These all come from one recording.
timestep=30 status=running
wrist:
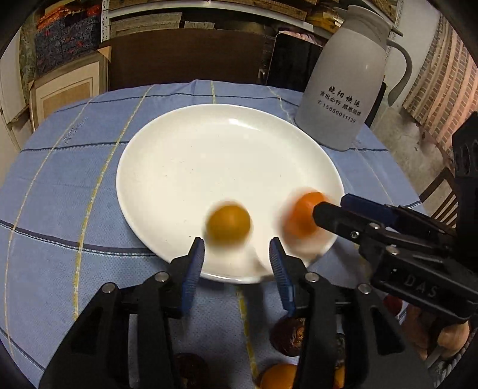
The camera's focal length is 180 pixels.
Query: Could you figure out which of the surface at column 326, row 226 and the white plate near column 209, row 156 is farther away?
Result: white plate near column 209, row 156
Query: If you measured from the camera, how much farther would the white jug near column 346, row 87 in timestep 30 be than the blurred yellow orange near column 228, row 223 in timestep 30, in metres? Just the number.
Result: 0.088
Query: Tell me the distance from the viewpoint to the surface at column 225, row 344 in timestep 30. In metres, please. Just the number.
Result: 0.112
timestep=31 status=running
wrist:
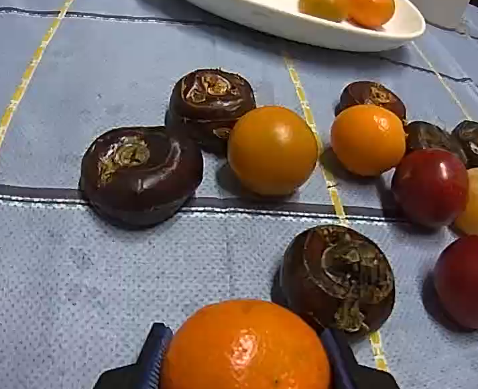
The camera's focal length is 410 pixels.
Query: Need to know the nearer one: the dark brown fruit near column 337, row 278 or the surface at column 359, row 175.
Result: dark brown fruit near column 337, row 278
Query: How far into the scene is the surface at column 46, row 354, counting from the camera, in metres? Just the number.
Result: 0.111
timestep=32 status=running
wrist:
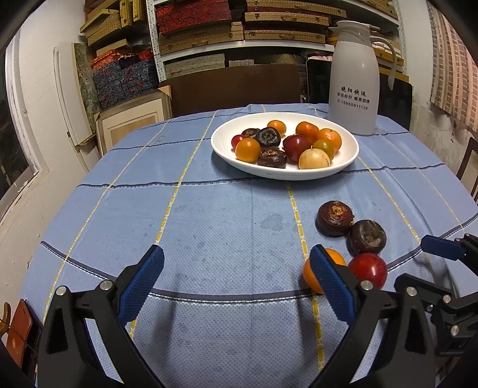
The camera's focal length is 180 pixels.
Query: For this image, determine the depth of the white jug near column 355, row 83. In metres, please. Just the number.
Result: 0.290
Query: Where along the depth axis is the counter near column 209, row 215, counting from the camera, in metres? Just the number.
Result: 0.213
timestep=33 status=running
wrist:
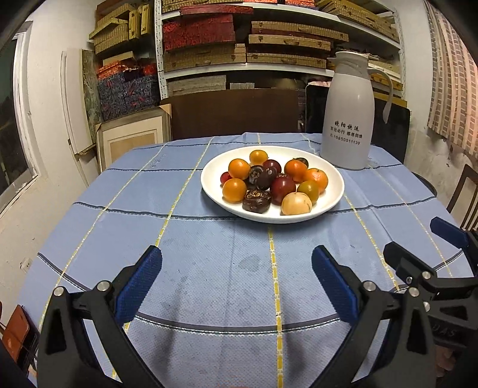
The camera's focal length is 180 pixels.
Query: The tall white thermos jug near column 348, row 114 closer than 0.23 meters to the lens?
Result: No.
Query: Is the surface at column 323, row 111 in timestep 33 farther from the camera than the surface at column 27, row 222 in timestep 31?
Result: Yes.
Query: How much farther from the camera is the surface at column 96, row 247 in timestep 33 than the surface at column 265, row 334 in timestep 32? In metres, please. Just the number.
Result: 0.114
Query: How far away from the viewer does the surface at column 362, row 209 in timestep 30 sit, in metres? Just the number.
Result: 0.140
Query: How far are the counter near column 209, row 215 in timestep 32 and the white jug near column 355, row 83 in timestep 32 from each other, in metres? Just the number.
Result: 0.414
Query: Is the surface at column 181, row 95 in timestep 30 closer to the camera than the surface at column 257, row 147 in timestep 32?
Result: No.
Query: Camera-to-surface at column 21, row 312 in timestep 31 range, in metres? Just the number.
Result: 0.118
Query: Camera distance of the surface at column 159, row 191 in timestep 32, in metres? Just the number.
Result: 0.260
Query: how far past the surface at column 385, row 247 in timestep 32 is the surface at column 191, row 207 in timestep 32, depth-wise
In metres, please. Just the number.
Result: 0.082
